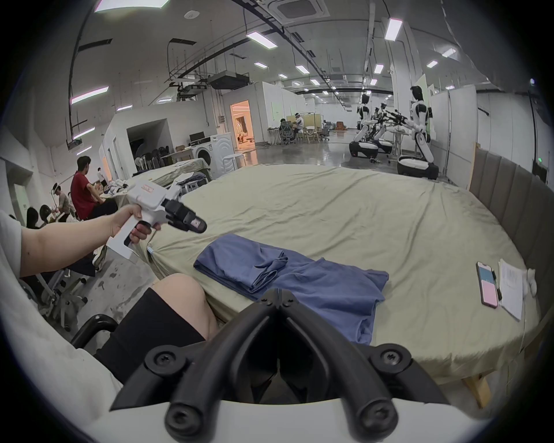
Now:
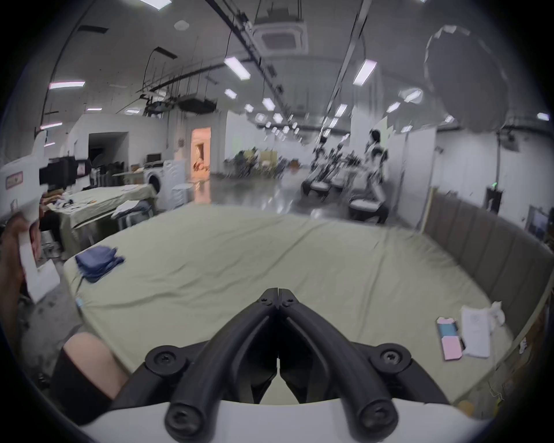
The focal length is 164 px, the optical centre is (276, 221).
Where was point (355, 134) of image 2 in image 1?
[397, 93]
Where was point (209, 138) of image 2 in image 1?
[249, 110]
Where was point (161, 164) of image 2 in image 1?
[208, 139]
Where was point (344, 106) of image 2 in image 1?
[381, 65]
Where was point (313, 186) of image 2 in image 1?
[361, 146]
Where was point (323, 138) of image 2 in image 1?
[365, 97]
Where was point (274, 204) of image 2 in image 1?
[323, 166]
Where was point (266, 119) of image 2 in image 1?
[303, 84]
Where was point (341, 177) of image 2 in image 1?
[389, 137]
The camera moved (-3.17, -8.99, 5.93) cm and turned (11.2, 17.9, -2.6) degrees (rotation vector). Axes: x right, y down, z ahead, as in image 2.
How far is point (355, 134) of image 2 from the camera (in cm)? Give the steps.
Same point in image 1: (397, 93)
Lens distortion: too large to triangulate
Depth ≈ 520.6 cm
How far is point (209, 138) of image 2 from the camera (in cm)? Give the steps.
Same point in image 1: (249, 110)
Lens distortion: too large to triangulate
Depth ≈ 683.2 cm
